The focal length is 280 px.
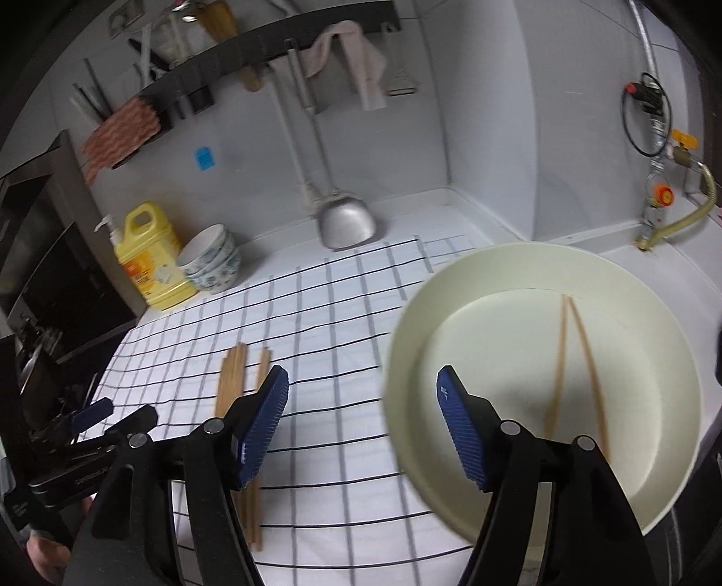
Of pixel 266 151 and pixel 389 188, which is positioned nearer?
pixel 266 151

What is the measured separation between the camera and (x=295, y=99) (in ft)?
1.179

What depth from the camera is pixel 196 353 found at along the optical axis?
0.361m

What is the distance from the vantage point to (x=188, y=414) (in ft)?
0.923

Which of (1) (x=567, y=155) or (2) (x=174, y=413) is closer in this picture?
(1) (x=567, y=155)

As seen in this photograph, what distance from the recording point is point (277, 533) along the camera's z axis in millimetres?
169

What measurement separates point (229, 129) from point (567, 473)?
0.568 metres

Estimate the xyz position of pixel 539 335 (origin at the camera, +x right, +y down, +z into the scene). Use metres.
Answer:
(0.173, 0.027, 0.230)

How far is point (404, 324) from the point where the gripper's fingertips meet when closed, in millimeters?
99

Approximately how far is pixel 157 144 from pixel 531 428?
0.684 metres

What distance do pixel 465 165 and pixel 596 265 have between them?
0.974 feet

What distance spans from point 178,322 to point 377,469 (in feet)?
1.381

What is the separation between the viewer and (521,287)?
0.273 m

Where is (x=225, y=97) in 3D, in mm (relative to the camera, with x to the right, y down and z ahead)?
(-239, -367, 333)

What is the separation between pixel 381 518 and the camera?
170 mm

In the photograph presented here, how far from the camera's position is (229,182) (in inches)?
17.26

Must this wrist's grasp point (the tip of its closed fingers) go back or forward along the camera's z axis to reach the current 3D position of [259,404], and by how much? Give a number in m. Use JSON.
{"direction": "back", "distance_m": 0.040}

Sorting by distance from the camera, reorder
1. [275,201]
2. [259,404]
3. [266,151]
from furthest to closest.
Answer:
[275,201], [266,151], [259,404]

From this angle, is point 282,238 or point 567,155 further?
point 282,238

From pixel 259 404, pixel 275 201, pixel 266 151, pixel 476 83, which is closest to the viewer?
pixel 259 404

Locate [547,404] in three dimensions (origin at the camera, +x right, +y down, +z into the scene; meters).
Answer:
(0.153, 0.080, 0.182)

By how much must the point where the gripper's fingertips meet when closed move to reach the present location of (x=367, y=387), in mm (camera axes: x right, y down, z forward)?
(3, 42, 138)

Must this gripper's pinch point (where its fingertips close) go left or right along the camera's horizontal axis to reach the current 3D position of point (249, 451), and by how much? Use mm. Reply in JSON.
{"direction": "left", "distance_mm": 36}

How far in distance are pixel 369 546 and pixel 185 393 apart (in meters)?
0.297

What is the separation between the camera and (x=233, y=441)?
0.232 ft

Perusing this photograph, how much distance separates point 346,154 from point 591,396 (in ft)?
1.643

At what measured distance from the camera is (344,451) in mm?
221
